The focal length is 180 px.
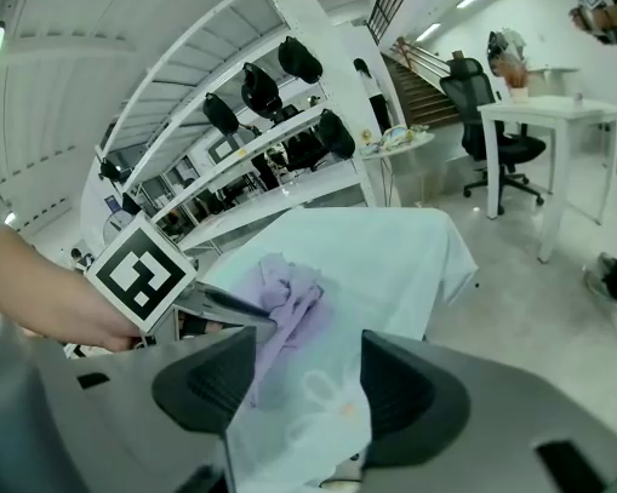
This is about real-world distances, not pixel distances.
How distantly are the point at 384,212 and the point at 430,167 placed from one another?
1.424m

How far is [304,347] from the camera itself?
23.9 cm

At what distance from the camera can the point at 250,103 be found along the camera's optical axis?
761mm

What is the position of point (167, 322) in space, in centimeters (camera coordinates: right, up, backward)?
(-12.3, -6.7, -13.0)

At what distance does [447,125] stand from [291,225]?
3.924 m

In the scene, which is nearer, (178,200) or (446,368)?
(446,368)

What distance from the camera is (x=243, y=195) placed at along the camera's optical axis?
11.321ft

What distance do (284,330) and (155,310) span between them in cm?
16.0

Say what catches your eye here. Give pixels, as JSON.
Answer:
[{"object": "chair", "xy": [469, 89]}]

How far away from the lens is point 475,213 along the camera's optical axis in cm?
107.6

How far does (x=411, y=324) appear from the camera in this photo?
21.5 centimetres

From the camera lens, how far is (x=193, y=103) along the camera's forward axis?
2.647ft

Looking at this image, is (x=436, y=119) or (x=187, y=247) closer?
(x=187, y=247)

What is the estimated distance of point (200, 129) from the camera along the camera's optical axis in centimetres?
127.2

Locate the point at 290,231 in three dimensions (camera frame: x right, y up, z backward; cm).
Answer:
(-6.1, 4.9, -60.8)

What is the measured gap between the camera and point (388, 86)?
2188 mm

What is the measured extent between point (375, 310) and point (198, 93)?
2.106m

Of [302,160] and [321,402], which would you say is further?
[302,160]
